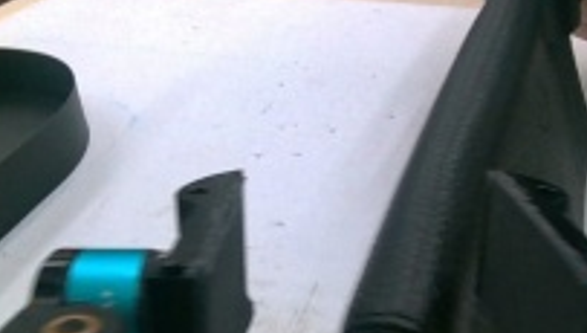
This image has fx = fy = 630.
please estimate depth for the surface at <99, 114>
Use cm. About 36.0 cm.
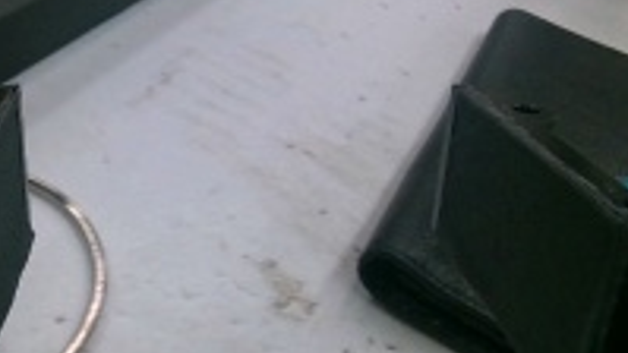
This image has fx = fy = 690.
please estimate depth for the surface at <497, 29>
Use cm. About 32.4 cm.
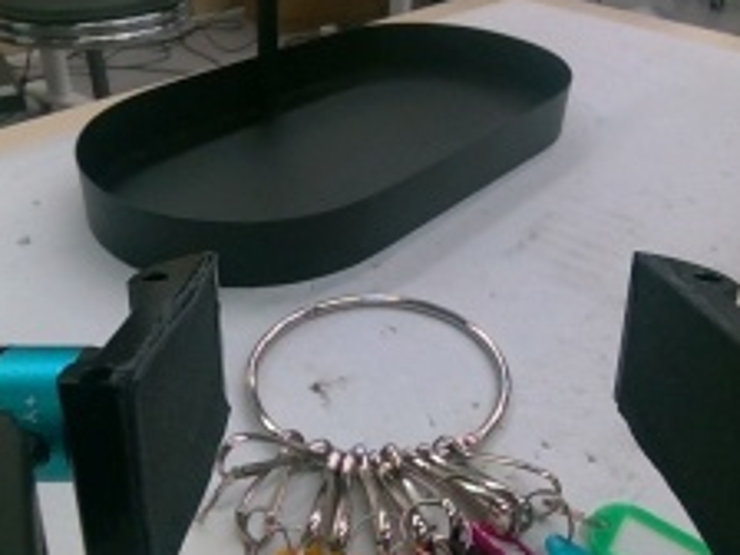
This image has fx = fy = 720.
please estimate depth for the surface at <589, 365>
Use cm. About 25.3 cm.
